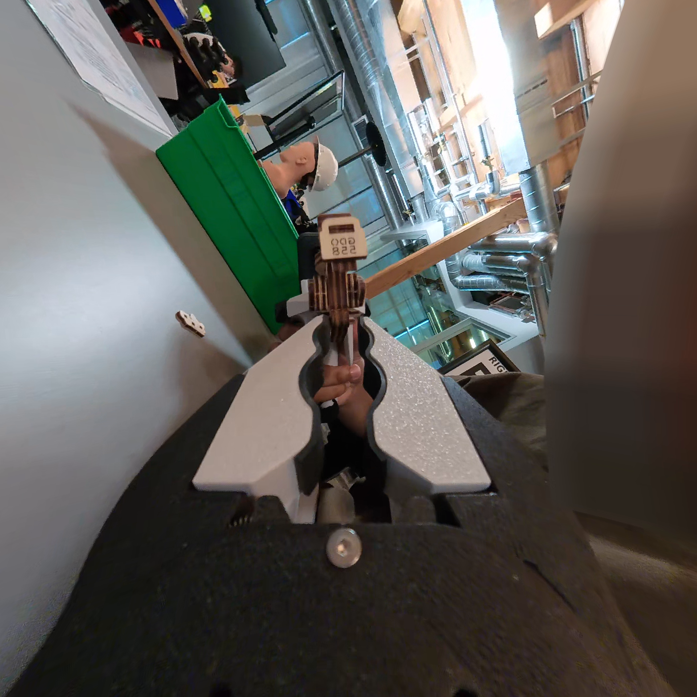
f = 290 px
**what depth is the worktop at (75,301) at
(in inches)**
approx. 5.5in

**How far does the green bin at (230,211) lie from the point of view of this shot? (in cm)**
approx. 37.5cm

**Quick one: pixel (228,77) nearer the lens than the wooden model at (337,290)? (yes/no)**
no

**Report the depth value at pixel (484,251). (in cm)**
approx. 310.7cm

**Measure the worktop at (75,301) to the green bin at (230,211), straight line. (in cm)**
approx. 28.1cm

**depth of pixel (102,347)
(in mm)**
approx. 142mm

